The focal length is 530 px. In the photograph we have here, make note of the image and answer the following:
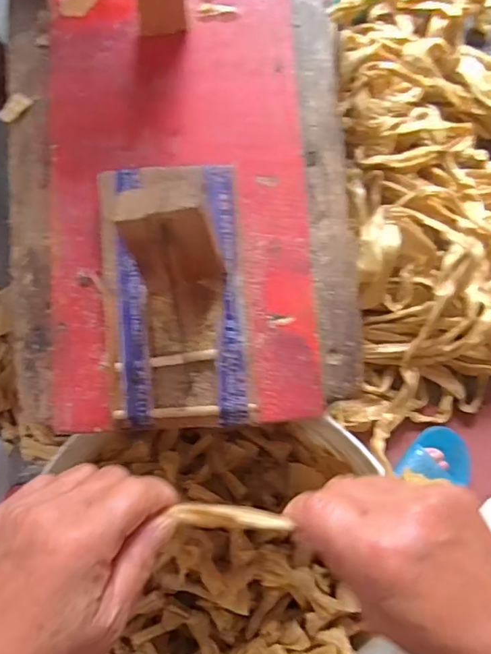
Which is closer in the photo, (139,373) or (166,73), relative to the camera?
(139,373)

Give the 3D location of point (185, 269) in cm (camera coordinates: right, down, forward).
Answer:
(-3.5, -3.2, 30.4)

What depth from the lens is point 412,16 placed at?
865 mm

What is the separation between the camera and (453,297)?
71.0cm

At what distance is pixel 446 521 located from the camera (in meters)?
0.249

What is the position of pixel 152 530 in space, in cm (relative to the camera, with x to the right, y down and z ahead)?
(-4.8, 10.5, 26.5)

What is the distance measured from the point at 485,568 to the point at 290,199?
23.8 centimetres

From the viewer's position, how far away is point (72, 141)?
0.361 m

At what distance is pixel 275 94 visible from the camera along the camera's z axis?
1.236 ft

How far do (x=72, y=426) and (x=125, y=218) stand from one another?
14.2cm

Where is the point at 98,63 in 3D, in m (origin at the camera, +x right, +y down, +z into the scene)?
(-0.102, -0.181, 0.375)

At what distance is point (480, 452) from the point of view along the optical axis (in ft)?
2.474

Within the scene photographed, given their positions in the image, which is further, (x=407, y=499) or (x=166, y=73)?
(x=166, y=73)

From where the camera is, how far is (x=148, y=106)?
0.370 m

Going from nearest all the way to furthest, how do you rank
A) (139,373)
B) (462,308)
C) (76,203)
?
(139,373)
(76,203)
(462,308)

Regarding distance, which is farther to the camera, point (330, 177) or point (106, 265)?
point (330, 177)

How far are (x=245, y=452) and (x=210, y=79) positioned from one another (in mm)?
296

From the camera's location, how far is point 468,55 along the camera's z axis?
834 millimetres

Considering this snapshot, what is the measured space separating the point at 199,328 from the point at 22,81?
9.23 inches

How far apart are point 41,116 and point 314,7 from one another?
208 mm

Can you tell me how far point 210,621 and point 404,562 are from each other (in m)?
0.271

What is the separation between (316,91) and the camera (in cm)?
38.7

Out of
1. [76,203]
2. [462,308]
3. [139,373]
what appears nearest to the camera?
[139,373]
